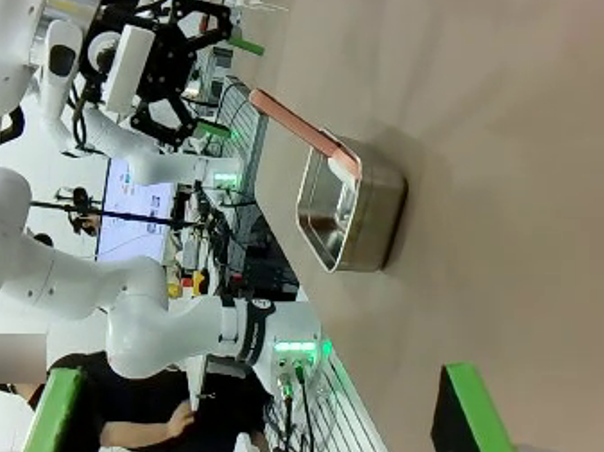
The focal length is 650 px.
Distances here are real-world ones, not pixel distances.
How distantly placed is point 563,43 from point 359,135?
38.3cm

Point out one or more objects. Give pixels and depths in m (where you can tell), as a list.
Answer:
- pan [350, 205]
- table [597, 131]: 0.396 m

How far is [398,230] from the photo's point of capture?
66.3 cm

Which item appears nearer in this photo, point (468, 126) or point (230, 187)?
point (468, 126)

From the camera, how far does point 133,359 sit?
1091mm

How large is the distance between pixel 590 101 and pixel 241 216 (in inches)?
75.92

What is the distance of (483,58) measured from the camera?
1.795ft

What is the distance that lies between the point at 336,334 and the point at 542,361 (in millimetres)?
386

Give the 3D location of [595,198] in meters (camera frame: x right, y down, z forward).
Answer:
(0.190, -0.017, 0.392)

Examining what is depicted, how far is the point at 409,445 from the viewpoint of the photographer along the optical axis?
56.9 centimetres

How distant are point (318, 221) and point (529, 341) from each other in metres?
0.407

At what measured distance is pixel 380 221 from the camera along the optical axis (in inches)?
25.52

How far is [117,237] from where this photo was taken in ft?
10.033

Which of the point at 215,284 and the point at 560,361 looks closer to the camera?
the point at 560,361

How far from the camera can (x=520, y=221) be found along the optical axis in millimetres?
468

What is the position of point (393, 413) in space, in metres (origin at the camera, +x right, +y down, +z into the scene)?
(0.089, 0.180, 0.606)

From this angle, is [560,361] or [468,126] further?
[468,126]

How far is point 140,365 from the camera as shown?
1.101 meters
